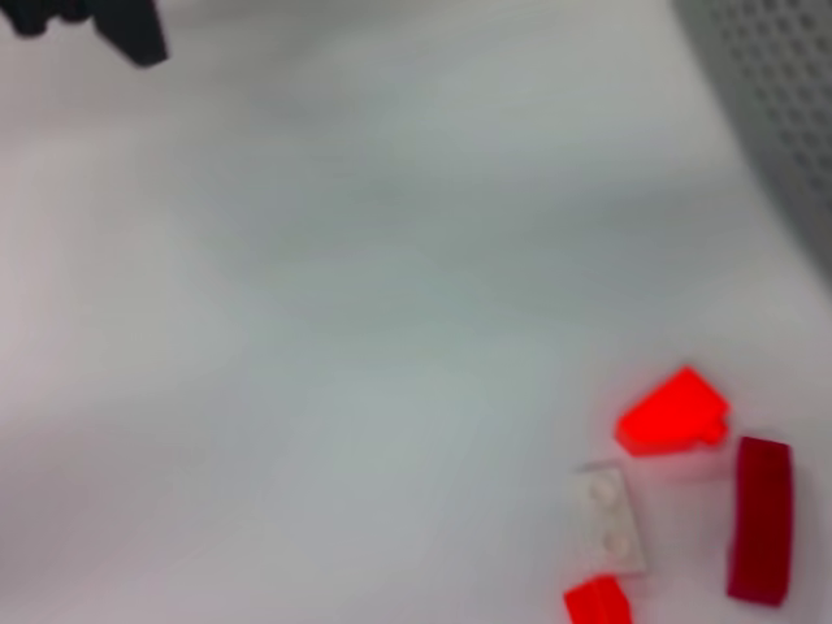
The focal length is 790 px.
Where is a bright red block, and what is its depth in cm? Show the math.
Position in the image: (596, 601)
Endpoints: (564, 599), (627, 599)
Span in pixels = 627 - 564 = 63 px
Actual span ≈ 1.9 cm
Distance from the camera = focal length * actual span / span in pixels = 790 * 1.9 / 63 = 23.8 cm
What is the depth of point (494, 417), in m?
0.287
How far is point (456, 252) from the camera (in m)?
0.324
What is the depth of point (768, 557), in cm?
24.0
